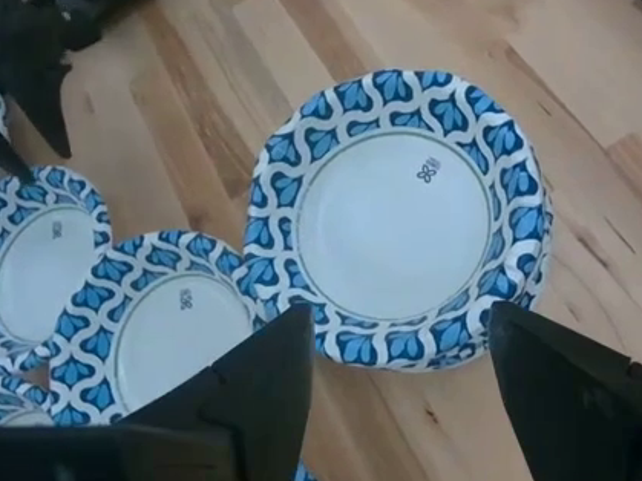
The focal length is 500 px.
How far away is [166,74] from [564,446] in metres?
0.51

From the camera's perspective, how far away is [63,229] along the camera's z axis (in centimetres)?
49.2

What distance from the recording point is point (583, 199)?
13.24 inches

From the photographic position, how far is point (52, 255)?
1.603ft

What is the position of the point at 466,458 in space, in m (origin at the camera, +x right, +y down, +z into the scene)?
(0.096, 0.144, 0.322)

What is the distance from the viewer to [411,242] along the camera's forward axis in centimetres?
33.3

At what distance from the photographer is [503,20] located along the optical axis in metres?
0.39

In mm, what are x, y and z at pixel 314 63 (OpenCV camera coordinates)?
(-5, -158, 443)

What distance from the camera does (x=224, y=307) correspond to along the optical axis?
407mm

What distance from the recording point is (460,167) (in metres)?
0.32

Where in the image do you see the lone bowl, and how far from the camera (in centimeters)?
[389,218], 34.0 centimeters

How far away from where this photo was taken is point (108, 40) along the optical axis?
1.772 feet

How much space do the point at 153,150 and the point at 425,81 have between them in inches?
11.09

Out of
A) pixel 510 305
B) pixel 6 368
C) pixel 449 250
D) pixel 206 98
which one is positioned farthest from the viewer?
pixel 206 98

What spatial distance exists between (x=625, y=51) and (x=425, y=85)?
17.1cm

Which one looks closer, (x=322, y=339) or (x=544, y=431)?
(x=544, y=431)

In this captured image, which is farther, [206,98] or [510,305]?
[206,98]

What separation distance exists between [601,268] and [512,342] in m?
0.28
